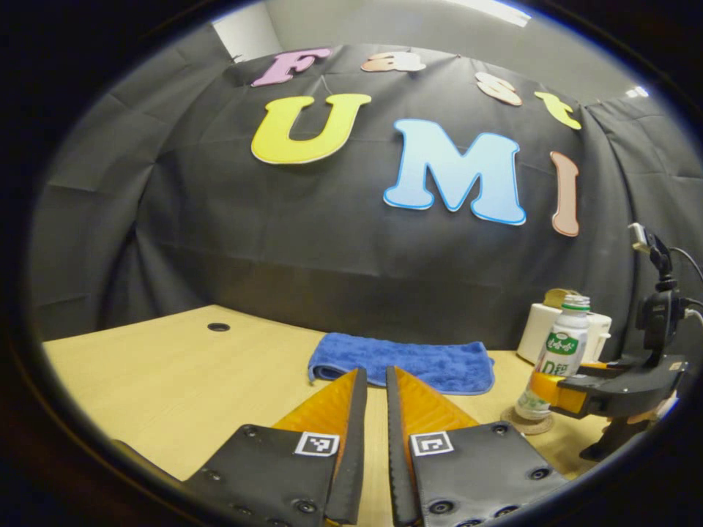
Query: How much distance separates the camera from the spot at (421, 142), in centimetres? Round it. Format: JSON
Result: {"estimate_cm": 58}
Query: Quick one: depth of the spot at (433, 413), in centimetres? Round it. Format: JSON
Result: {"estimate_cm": 8}
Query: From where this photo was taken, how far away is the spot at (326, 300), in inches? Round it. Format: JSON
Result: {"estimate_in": 24}
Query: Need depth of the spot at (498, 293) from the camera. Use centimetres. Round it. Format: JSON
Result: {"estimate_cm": 55}
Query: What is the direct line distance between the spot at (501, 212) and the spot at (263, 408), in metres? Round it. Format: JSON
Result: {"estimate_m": 0.71}
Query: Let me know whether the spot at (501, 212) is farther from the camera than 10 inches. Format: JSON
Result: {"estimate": true}
